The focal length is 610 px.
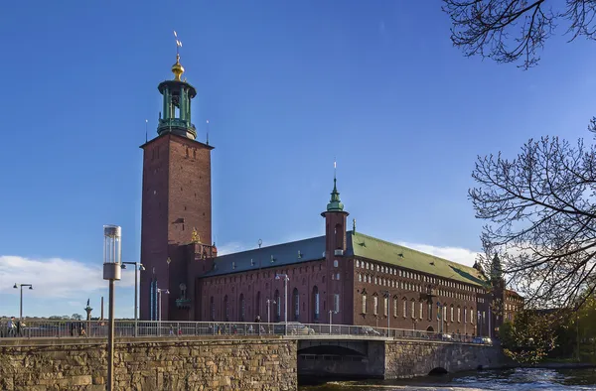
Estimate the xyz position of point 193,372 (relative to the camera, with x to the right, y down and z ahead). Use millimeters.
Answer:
(-6456, 10923, 37406)

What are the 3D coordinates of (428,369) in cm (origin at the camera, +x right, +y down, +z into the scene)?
(1435, 1915, 6669)

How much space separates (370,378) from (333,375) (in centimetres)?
447

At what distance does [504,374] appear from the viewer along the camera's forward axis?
230ft

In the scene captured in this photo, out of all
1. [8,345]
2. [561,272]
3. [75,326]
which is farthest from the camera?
[75,326]

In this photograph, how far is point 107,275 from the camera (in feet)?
68.3

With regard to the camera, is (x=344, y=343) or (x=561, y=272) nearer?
(x=561, y=272)

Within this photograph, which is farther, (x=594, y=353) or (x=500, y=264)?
(x=594, y=353)

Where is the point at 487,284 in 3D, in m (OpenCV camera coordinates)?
(3.83, 1.80, 12.30)

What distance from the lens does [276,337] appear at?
45.2 meters

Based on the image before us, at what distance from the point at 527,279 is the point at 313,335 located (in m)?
39.8

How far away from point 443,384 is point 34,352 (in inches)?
1518

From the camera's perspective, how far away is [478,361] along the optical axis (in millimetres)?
79312

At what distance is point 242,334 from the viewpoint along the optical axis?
4241 centimetres

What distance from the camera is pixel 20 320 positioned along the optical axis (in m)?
33.7

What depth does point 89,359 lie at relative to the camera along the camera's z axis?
32156mm

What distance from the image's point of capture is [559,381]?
59.8 m

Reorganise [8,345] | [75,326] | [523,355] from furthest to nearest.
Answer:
1. [75,326]
2. [8,345]
3. [523,355]

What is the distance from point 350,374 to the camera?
60.5m

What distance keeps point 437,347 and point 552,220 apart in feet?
205

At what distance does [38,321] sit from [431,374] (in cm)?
4799

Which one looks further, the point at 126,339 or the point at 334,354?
the point at 334,354

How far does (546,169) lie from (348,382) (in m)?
49.1
